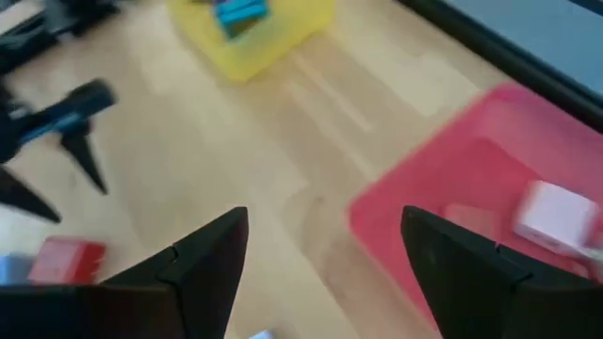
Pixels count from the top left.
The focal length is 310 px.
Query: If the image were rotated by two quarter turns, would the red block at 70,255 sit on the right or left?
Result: right
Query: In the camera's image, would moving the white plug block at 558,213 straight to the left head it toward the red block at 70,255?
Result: yes
